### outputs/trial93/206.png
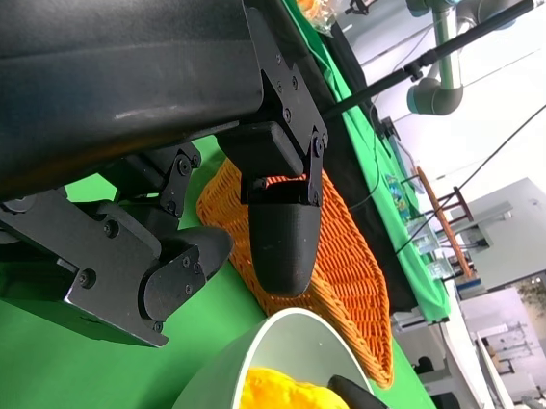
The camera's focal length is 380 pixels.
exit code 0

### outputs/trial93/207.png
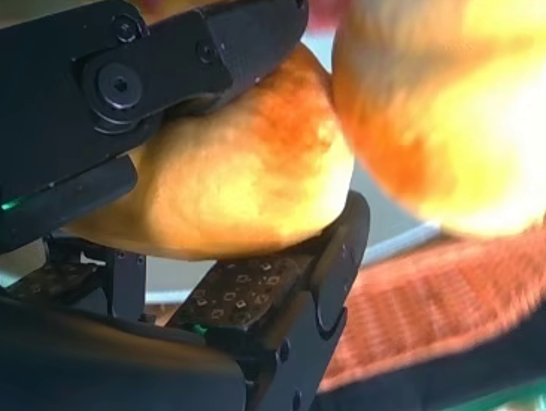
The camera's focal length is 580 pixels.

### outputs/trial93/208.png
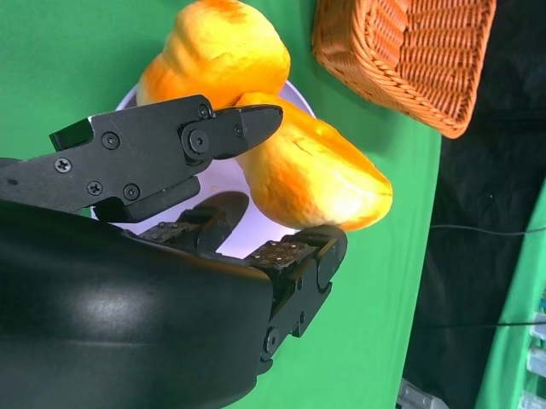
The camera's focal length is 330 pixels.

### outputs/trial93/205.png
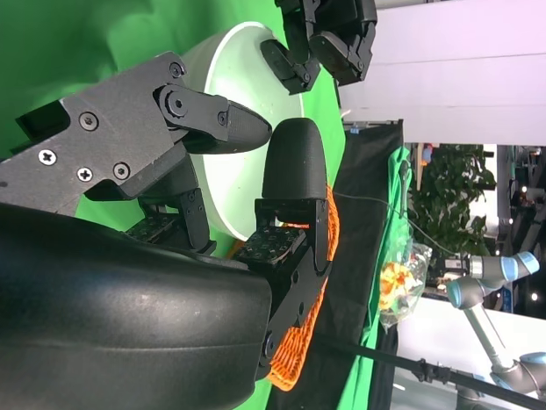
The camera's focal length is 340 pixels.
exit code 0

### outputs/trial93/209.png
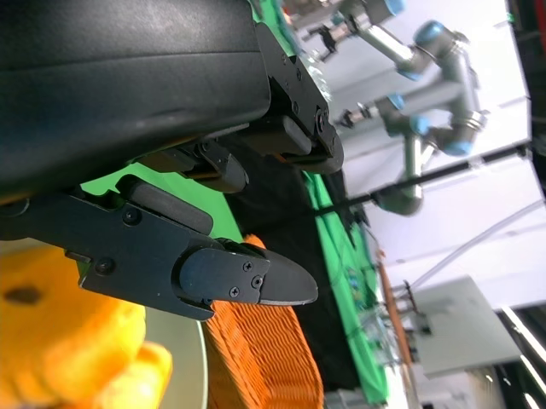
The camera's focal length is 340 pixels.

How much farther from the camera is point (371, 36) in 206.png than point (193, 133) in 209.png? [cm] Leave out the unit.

152.1

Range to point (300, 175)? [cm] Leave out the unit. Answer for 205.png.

15.0

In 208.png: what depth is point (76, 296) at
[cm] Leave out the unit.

6.3

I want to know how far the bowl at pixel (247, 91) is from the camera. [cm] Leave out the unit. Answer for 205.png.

36.9

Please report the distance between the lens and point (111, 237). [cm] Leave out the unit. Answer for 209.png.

8.1

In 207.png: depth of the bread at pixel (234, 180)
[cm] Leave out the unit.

10.4

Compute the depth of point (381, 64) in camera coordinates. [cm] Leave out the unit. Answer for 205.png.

249.4

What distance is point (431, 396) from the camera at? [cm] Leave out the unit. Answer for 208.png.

67.4

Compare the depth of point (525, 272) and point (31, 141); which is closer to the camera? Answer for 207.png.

point (31, 141)

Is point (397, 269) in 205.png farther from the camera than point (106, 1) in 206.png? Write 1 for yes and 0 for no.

1

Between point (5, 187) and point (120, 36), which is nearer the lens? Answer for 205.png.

point (5, 187)

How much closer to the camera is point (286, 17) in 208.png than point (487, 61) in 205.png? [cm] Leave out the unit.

189.7

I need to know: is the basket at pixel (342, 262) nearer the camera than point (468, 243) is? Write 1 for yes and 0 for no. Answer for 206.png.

1

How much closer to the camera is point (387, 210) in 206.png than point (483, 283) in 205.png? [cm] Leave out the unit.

22.9

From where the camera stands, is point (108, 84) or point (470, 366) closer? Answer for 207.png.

point (108, 84)

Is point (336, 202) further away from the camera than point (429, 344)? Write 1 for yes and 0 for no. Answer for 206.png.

0

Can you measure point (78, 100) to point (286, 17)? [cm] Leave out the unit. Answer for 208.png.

18.2

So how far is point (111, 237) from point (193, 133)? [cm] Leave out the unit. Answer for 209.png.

3.4

